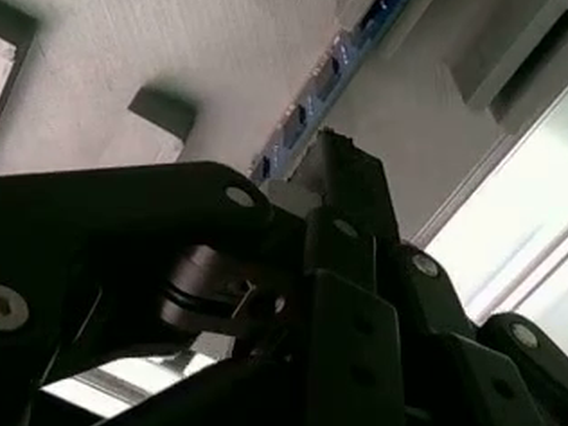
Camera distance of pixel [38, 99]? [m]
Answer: around 0.196 meters
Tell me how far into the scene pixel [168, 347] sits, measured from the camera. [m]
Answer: around 0.110 meters
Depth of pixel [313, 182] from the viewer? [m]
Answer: around 0.149 meters
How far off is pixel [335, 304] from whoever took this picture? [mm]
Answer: around 96 millimeters
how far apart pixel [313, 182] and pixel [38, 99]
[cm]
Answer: around 9.0 centimeters
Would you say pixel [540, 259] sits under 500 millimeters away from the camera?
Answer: yes
